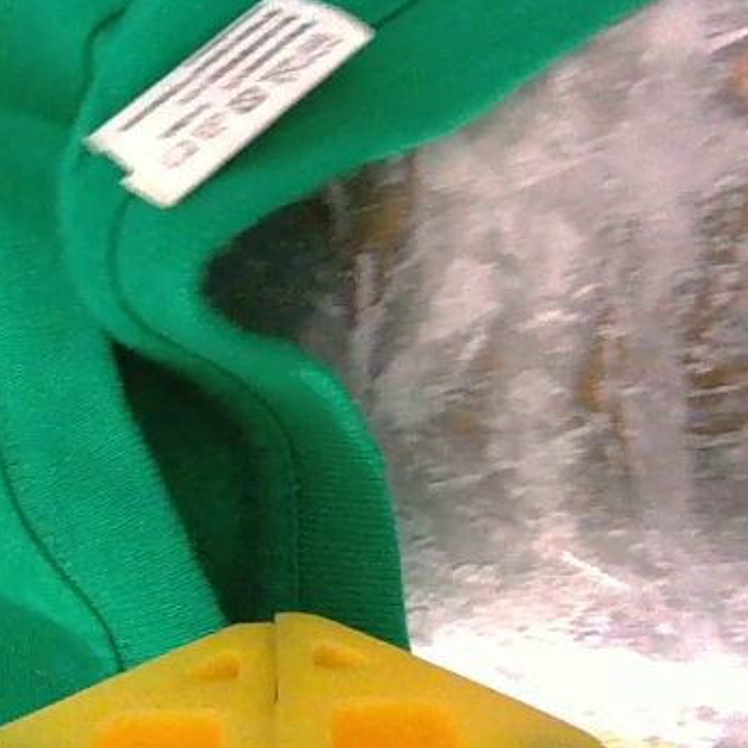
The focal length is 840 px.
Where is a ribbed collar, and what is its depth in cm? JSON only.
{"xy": [317, 516], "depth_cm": 10.9}
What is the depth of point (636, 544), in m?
0.107
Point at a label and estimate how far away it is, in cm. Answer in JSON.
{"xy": [231, 93], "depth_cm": 10.8}
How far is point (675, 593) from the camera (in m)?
0.106
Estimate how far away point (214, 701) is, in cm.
7.2
